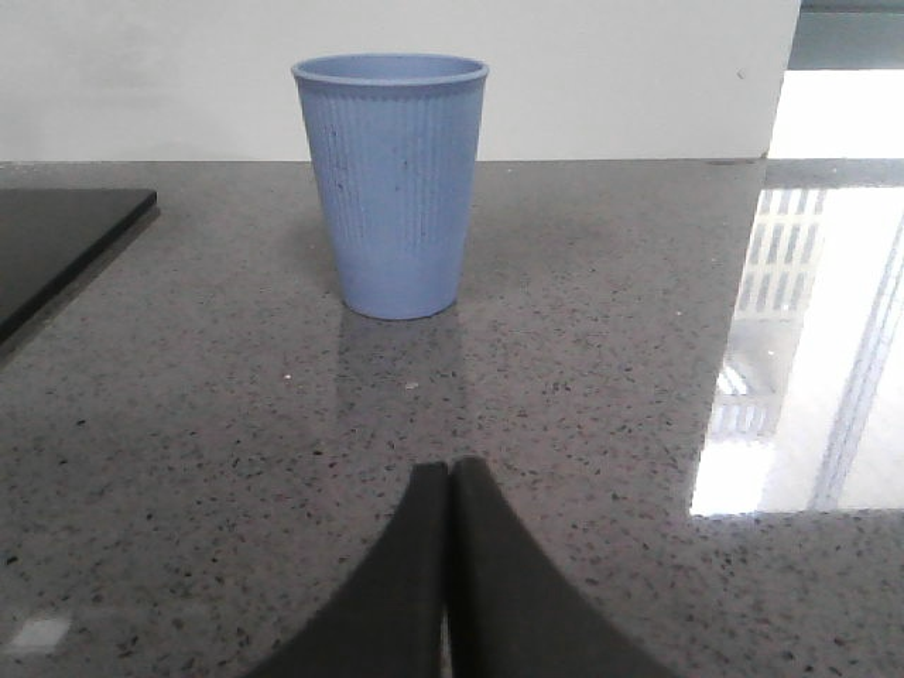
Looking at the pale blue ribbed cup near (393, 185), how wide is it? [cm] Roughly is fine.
7 cm.

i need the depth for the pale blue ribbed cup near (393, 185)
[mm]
281 mm.

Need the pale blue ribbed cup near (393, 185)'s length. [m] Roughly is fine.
0.13 m.

